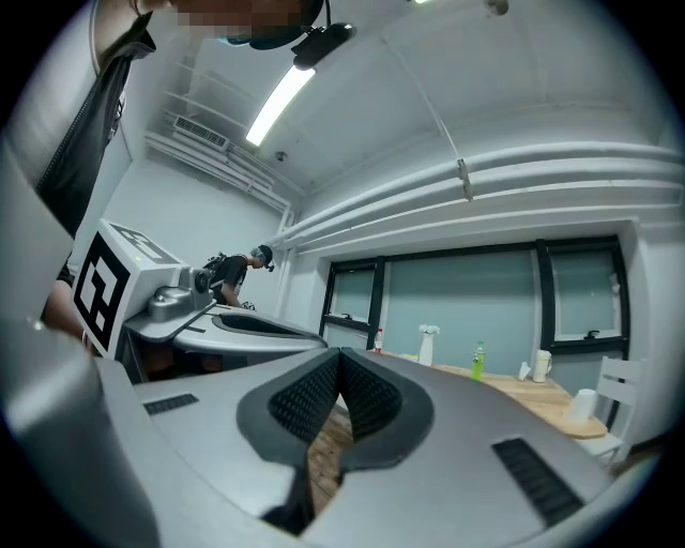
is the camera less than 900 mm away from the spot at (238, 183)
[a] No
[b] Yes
[a] No
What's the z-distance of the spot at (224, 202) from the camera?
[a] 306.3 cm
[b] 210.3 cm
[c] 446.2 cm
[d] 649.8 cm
[b] 210.3 cm
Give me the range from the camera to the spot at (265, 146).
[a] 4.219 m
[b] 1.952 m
[b] 1.952 m
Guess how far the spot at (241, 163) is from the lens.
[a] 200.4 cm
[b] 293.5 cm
[a] 200.4 cm
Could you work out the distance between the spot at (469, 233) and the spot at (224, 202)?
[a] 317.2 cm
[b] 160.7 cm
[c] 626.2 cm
[a] 317.2 cm
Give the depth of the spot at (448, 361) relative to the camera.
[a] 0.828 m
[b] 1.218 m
[b] 1.218 m
